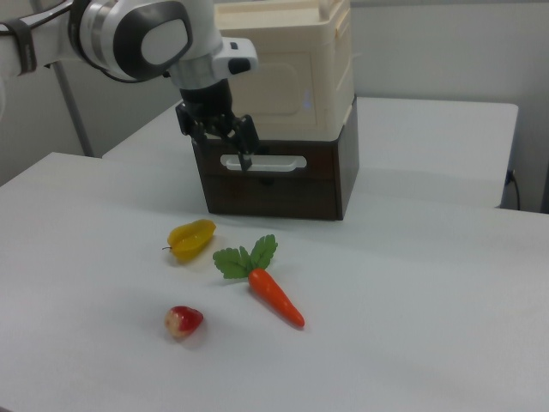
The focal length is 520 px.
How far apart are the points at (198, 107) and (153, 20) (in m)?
0.176
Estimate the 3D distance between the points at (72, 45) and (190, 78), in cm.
15.9
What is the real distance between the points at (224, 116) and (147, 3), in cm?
21.8
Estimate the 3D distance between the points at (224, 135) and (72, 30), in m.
0.263
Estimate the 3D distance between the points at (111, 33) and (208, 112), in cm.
20.0
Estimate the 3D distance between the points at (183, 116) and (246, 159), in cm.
12.9
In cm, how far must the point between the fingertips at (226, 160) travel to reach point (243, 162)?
5.3
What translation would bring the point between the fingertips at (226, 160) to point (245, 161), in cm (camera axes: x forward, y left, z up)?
-4.3, -3.7, -0.5
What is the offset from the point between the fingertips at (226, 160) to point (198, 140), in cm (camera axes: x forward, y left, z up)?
-0.7, 4.7, 3.5
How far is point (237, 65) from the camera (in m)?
0.753
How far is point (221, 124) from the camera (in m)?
0.819
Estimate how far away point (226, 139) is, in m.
0.830
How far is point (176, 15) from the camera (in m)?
0.648
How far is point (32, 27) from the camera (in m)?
0.641
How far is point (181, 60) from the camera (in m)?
0.723
